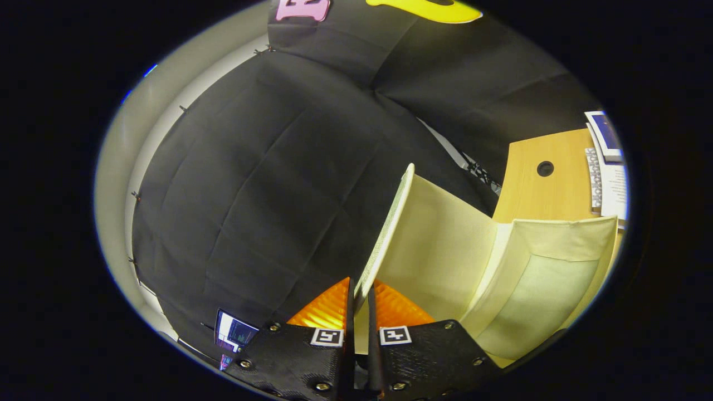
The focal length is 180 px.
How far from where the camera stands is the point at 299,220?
2.181ft

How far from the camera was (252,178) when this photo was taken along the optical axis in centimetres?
60.9

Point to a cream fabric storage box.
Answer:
(535, 290)

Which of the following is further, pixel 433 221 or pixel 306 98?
pixel 306 98

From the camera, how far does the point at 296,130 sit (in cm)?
64.1

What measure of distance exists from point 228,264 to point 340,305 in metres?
0.769

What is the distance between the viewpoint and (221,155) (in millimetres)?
561

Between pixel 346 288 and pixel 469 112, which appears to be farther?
pixel 469 112

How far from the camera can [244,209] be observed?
1.978 feet

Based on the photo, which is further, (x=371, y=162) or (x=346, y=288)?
(x=371, y=162)

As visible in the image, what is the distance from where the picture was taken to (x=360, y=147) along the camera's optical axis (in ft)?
2.309

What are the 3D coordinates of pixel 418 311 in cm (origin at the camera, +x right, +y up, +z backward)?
(3.3, -7.1, -8.8)

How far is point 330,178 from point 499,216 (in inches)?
23.52

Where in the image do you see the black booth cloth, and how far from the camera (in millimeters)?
(267, 184), 626 millimeters

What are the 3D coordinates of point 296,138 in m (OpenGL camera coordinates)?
(-0.265, 0.315, -0.644)

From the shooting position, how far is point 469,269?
7.55 inches

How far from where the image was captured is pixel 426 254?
180mm

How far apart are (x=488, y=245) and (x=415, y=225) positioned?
129mm

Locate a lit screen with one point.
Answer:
[234, 331]

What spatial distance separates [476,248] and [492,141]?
0.647 m
